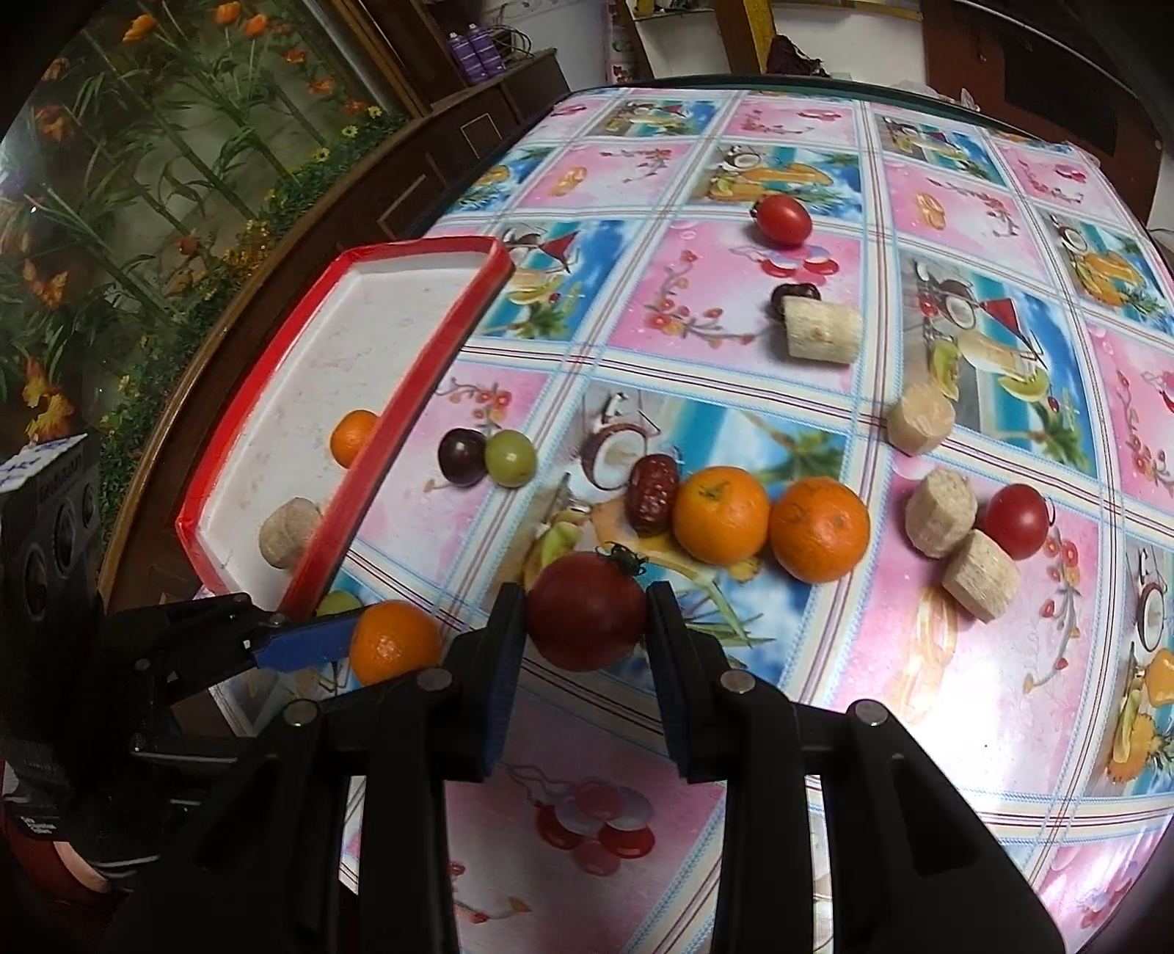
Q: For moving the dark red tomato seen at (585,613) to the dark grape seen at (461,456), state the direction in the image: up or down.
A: up
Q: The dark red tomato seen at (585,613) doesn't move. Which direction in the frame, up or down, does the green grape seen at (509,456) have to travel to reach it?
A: down
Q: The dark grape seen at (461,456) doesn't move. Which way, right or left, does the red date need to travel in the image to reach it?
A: left
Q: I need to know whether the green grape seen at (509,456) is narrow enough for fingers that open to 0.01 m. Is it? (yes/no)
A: no
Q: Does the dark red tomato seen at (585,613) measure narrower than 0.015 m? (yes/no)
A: no
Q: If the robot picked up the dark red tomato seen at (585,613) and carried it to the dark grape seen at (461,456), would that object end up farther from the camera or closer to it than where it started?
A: farther
